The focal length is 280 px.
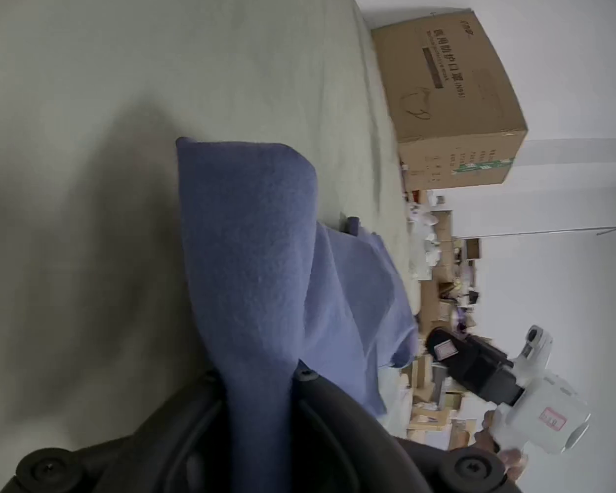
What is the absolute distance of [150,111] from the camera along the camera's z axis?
0.095 metres

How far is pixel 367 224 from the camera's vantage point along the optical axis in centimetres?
39.3

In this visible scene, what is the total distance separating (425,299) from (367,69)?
1518 millimetres

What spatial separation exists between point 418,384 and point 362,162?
1.599m

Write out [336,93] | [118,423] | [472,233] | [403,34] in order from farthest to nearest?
[472,233], [403,34], [336,93], [118,423]

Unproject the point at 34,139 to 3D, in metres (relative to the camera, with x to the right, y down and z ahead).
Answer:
(-0.082, -0.034, 0.053)

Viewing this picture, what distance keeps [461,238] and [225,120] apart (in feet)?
10.442

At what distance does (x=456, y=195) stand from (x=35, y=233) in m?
3.304

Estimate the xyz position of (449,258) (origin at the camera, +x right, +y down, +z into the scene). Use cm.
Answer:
(99.5, 8.4, 183.7)

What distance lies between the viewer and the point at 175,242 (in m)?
0.108

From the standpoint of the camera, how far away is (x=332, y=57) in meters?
0.334

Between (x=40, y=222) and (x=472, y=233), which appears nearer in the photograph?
(x=40, y=222)

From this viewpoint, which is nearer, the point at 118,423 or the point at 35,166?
the point at 35,166

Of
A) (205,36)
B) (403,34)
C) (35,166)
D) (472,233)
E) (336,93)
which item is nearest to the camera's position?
(35,166)

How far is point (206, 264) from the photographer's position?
83mm

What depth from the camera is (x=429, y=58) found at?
0.873 meters

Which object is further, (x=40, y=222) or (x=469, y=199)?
(x=469, y=199)

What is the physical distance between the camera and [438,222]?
1.863m

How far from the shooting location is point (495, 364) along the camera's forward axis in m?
0.230

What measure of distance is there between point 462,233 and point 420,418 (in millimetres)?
2133

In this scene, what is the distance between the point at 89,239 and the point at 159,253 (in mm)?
31

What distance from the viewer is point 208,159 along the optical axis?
84 millimetres

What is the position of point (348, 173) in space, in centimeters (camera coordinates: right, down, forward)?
(4.9, -8.6, 32.9)
